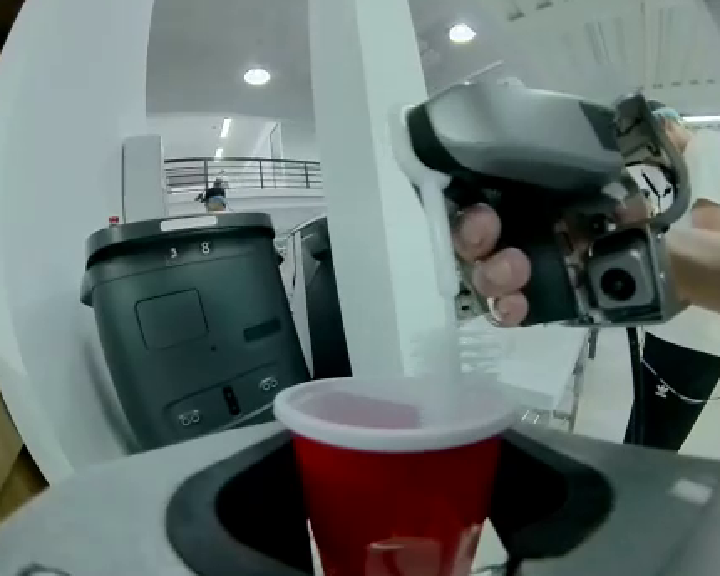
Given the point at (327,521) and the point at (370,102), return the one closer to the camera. the point at (327,521)
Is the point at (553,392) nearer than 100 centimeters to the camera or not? yes
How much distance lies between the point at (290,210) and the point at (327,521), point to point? about 515.3 centimeters
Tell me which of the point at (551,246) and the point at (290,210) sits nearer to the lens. the point at (551,246)
